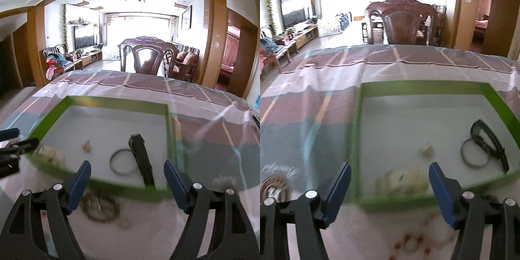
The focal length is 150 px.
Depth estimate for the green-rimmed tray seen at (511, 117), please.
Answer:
219 millimeters.
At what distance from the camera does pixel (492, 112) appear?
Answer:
276 millimeters.
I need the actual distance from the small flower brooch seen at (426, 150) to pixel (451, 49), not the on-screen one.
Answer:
588 millimeters.
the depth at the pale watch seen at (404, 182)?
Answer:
158 millimeters.
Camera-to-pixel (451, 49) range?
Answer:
607 millimeters.
